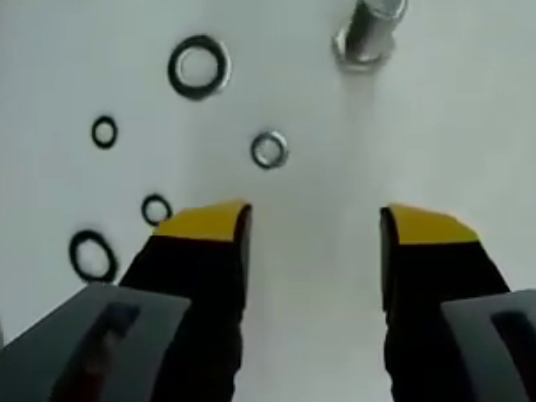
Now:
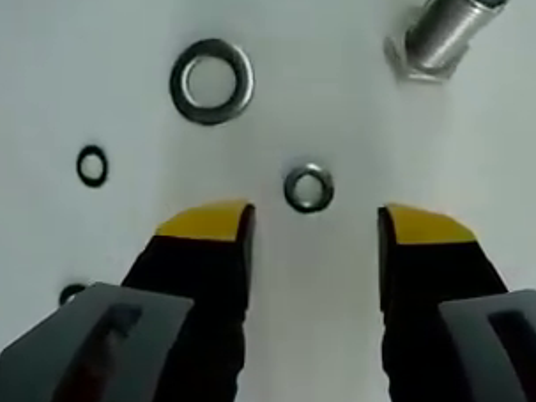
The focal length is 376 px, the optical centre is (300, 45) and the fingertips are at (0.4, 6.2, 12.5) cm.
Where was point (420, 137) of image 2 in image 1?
[355, 114]
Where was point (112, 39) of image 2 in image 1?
[122, 33]
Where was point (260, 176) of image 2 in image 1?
[234, 142]
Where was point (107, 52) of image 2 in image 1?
[117, 43]
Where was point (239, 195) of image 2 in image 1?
[229, 180]
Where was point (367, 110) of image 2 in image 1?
[315, 92]
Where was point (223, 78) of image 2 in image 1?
[209, 65]
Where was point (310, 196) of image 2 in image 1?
[269, 155]
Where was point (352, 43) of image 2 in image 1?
[308, 40]
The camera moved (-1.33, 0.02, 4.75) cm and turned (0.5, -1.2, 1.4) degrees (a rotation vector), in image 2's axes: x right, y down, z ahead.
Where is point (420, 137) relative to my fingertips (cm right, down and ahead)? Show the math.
Match in image 1: (355, 114)
Lens distortion: too large to triangulate
Estimated depth ≈ 14.0 cm
Right of the camera ≈ 4.7 cm
Down from the camera ≈ 3.6 cm
Offset = (right, down, depth) - fingertips = (4.7, 3.6, 14.0) - (0.4, 6.2, 12.5) = (4.3, -2.6, 1.5) cm
Between the fingers? no
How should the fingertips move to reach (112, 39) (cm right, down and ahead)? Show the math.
Match in image 1: (122, 33)
Lens distortion: significant, but it mostly cancels in the depth
With the camera's turn undone = (122, 33) rotated by (-0.5, 1.2, -1.4) degrees = (131, 41)
Disparity in x = 131 - 112 = 19 px
Pixels from centre = 131 - 300 = -169 px
Depth = (focal length · move right - pixels from centre · move ahead) / disparity = (376 · (-1.33) - (-169) · 4.75) / 19 = (-500.08 - (-802.75)) / 19 = 302.67 / 19 = 15.9 cm
Right of the camera ≈ -8.7 cm
Down from the camera ≈ -0.3 cm
Offset = (right, down, depth) - fingertips = (-8.7, -0.3, 15.9) - (0.4, 6.2, 12.5) = (-9.1, -6.5, 3.4) cm
Between the fingers? no
